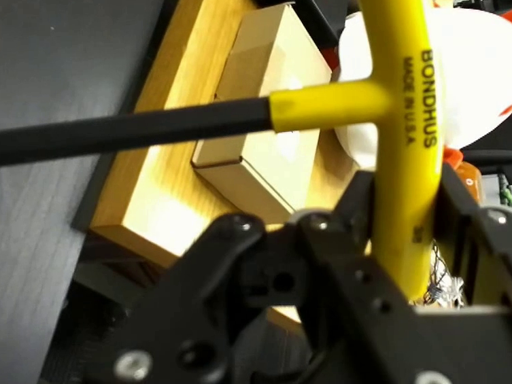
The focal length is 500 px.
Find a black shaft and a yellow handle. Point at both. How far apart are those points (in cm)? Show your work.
Black shaft: pixel (105, 134), depth ≈ 13.1 cm
Yellow handle: pixel (389, 100), depth ≈ 12.9 cm
Offset in the image plane ≈ 7.5 cm
Depth offset = 13.1 - 12.9 = 0.2 cm
Distance = sqrt(offset in the image plane^2 + depth offset^2) = sqrt(7.5^2 + 0.2^2) = 7.5 cm
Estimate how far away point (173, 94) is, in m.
0.346
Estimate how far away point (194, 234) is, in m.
0.344
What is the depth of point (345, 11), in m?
0.519
